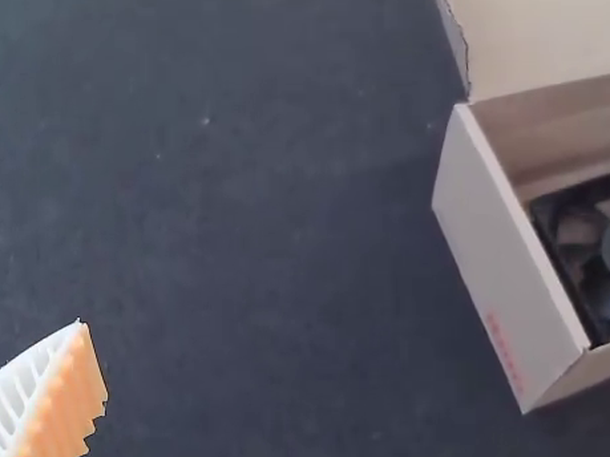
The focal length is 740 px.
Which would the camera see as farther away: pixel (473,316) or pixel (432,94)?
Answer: Pixel (432,94)
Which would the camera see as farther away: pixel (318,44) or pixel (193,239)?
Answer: Pixel (318,44)
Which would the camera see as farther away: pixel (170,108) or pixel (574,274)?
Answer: Pixel (170,108)
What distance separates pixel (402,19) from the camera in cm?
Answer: 46.9cm
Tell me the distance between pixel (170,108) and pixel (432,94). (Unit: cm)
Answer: 15.9cm
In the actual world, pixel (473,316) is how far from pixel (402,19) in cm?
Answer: 21.4cm
